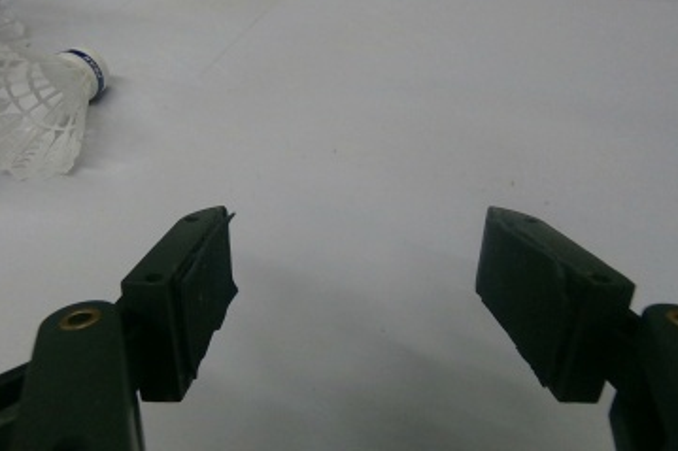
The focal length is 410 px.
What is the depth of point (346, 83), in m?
0.212
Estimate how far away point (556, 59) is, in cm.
20.8
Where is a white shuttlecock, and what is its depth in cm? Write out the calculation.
Pixel: (10, 93)
Edge pixels: (6, 171), (17, 45)
Size in pixels = sqrt((17 - 6)^2 + (171 - 45)^2) = 126 px
Physical size ≈ 5.7 cm
Distance = focal length * physical size / size in pixels = 410 * 5.7 / 126 = 18.5 cm
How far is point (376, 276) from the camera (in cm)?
13.8
